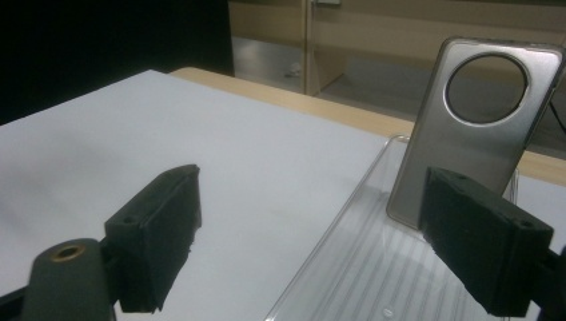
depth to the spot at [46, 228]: 0.29 m
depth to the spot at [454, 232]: 0.08 m
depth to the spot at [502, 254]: 0.07 m
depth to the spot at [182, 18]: 1.43 m
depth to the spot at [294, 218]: 0.29 m
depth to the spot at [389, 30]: 1.47 m
